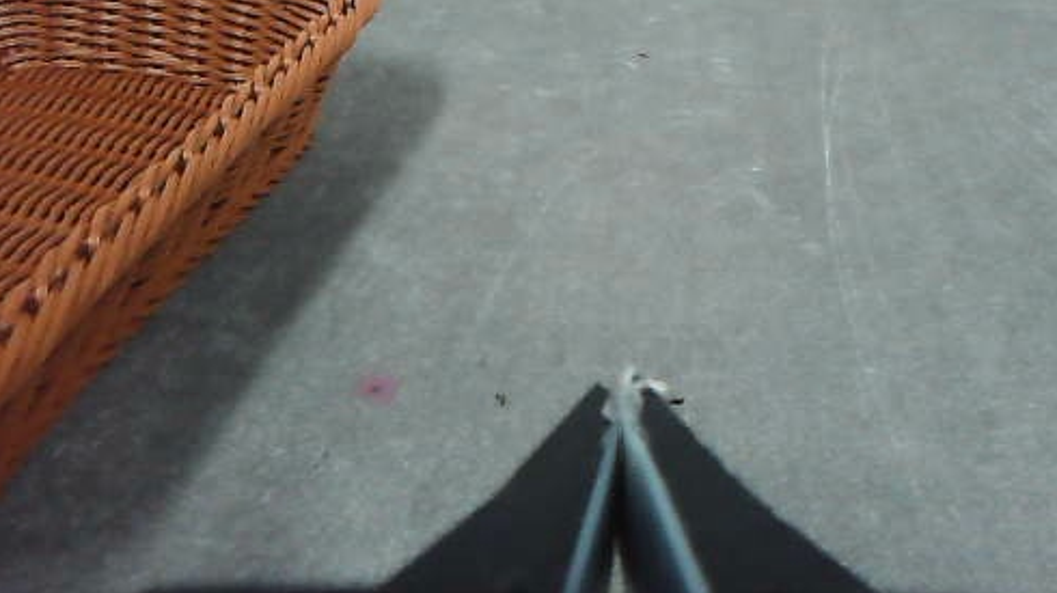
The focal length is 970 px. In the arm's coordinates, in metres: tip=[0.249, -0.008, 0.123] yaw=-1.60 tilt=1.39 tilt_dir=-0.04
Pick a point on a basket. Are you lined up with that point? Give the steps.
Basket: at (95, 134)
Where the gripper would land if it went straight down: below the picture
Offset right in the picture ≈ -0.192 m
Offset up in the picture ≈ 0.226 m
Picture right, in the arm's axes = (cos(yaw), sin(yaw)) = (cos(-1.60), sin(-1.60)) = (-0.029, -1.000)
Picture up, in the arm's axes = (-sin(yaw), cos(yaw)) = (1.000, -0.029)
Move = offset right × picture right + offset up × picture up = -0.192 × (-0.029, -1.000) + 0.226 × (1.000, -0.029) = (0.232, 0.185) m
Goal = tip + move = (0.249, -0.008) + (0.232, 0.185) = (0.481, 0.177) m
Length of the move = √(0.232² + 0.185²) = 0.297 m
Lined up (within 0.02 m)? 0.297 ≥ 0.02, so no
